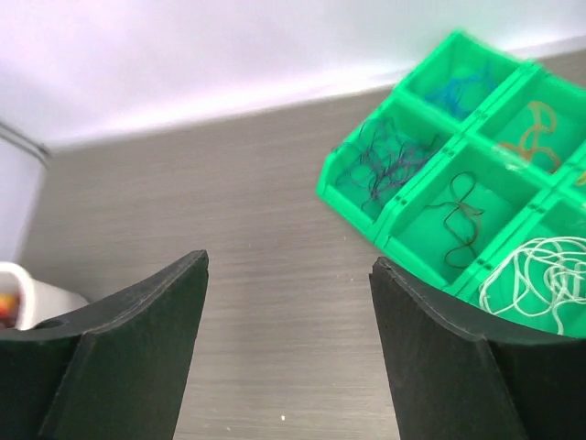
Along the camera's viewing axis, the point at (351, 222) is 0.513 m out.
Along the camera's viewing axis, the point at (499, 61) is 0.526 m out.
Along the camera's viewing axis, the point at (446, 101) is 0.568 m out.
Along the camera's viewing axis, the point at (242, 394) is 0.502 m out.
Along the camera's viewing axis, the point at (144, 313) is 0.089 m out.
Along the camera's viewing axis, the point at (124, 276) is 0.635 m out.
